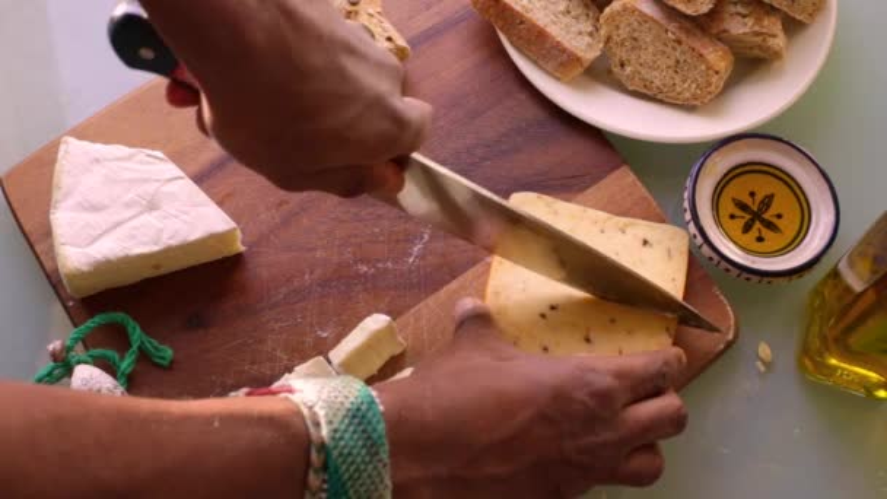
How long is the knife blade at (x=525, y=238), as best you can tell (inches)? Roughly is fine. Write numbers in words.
Seven inches.
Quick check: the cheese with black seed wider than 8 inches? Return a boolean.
False
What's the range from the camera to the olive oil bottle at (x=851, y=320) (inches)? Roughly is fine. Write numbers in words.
Twenty-seven inches.
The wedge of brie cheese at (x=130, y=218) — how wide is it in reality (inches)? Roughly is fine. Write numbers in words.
Three inches.
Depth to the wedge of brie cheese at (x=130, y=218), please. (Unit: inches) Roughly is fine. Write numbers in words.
Twenty-eight inches.
